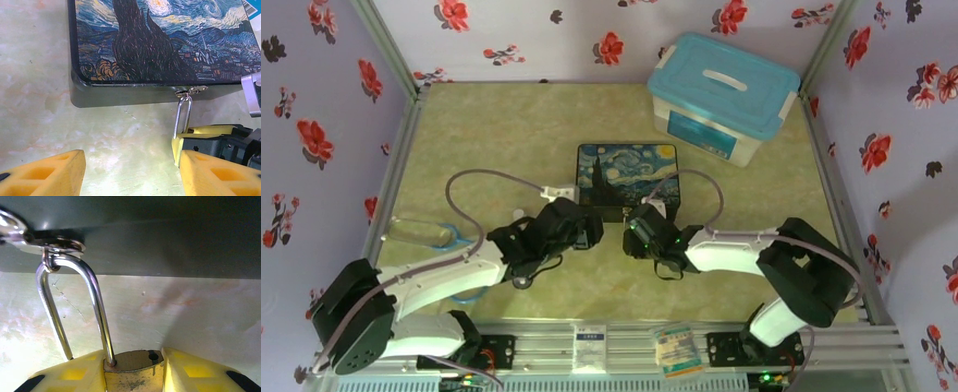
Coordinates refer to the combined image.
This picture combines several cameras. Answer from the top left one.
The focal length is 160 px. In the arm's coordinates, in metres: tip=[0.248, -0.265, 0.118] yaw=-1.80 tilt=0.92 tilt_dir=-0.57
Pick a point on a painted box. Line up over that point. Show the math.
Painted box: pixel (163, 40)
Going straight down, the gripper lands at: (97, 150)
Error right in the picture ≈ 0.037 m
Error up in the picture ≈ 0.099 m
Picture right, in the arm's axes = (cos(yaw), sin(yaw)) = (cos(-1.80), sin(-1.80)) = (-0.227, -0.974)
Picture up, in the arm's axes = (-sin(yaw), cos(yaw)) = (0.974, -0.227)
Move = error right * picture right + error up * picture up = 0.037 * (-0.227, -0.974) + 0.099 * (0.974, -0.227) = (0.088, -0.059) m
Goal = tip + move = (0.248, -0.265) + (0.088, -0.059) = (0.336, -0.324) m
Length of the move = sqrt(0.088^2 + (-0.059)^2) = 0.106 m
Lined up before moving (within 0.02 m)? 0.106 >= 0.02, so no
